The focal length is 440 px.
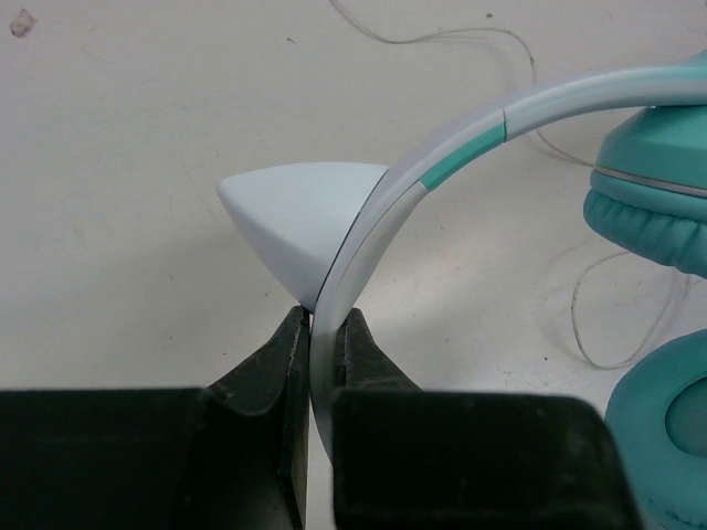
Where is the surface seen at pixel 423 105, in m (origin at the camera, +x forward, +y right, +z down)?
(0.418, 0.076, -0.158)

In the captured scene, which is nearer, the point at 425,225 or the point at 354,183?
the point at 354,183

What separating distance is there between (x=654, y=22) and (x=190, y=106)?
48.2 centimetres

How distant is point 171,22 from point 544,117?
0.450 m

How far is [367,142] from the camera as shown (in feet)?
1.339

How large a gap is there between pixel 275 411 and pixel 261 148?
370 mm

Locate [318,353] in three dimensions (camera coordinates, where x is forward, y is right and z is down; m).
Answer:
(0.121, -0.007, 0.024)

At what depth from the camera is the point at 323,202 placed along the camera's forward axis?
12.2 cm

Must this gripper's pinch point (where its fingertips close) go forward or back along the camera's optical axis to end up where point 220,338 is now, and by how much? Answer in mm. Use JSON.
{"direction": "forward", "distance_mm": 215}

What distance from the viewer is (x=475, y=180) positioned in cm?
40.3

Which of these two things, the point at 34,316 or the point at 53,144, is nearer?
the point at 34,316

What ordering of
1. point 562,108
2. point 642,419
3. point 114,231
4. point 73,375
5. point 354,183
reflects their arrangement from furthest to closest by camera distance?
point 114,231 > point 73,375 > point 642,419 > point 354,183 > point 562,108

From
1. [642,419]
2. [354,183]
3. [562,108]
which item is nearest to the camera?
[562,108]

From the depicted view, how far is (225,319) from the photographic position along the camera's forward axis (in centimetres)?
36.8

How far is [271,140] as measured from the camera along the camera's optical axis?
406 millimetres

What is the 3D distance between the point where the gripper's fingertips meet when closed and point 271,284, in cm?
23.4

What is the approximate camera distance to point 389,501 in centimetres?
3.1

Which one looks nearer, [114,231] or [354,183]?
[354,183]

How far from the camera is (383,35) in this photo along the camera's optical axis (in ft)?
1.425

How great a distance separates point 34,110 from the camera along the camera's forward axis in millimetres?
406

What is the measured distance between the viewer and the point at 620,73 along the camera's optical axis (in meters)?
0.100

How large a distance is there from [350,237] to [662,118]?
0.268 feet

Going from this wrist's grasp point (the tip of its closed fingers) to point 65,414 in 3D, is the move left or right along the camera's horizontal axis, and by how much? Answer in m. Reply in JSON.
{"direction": "left", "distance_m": 0.017}

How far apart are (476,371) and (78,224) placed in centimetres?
37.1

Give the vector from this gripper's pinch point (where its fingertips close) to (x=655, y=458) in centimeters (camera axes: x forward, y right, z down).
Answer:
(0.1, 11.4, 5.0)

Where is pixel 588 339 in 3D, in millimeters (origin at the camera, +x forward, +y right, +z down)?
(372, 210, 61)

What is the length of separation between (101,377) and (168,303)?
80mm
